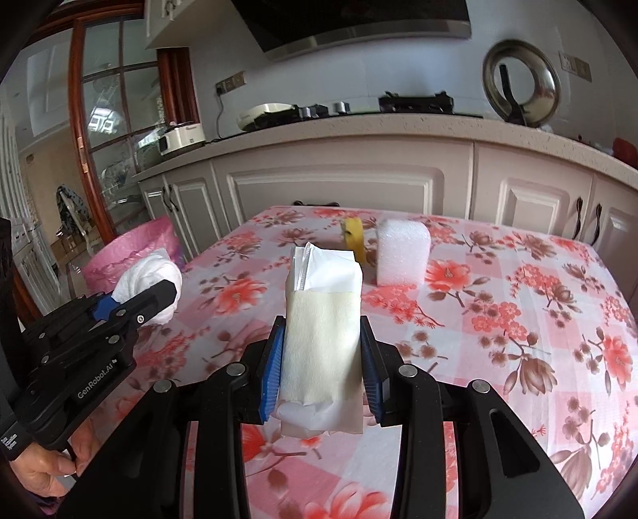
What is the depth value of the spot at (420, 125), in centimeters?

36.8 cm.

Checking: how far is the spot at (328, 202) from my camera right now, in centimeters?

59.3 cm, roughly.

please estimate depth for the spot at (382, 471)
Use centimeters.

Estimated at 12.4 cm.

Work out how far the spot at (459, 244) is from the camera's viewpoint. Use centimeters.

It's roughly 35.6 cm from the lens.

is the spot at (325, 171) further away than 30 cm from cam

yes

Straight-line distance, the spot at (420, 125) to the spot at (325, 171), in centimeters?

I get 25.1 cm.

